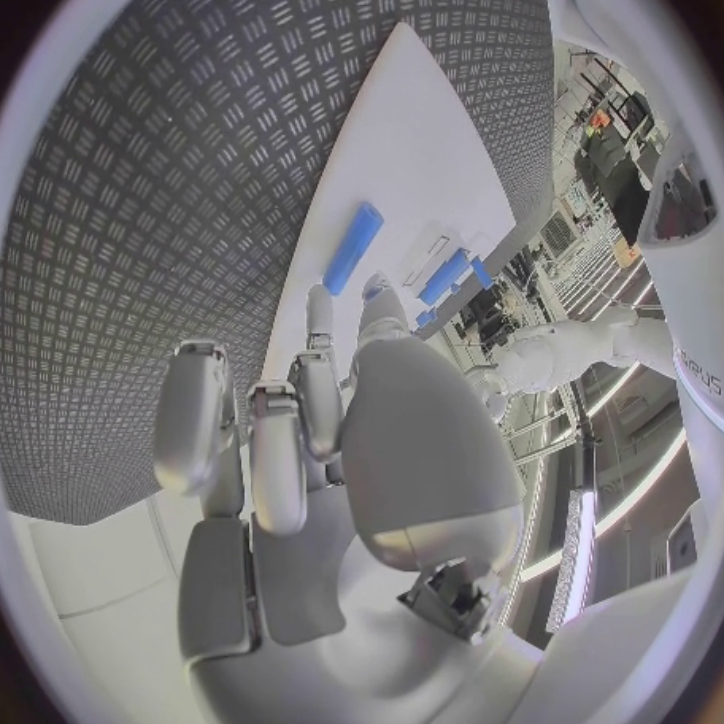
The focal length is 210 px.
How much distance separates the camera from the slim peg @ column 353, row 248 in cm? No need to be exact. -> 12 centimetres
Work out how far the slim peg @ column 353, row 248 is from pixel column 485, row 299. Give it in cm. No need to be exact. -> 186 centimetres
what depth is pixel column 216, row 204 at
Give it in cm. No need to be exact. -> 7 centimetres
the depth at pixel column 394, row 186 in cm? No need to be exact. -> 11 centimetres
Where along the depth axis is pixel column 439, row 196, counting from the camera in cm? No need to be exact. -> 14 centimetres
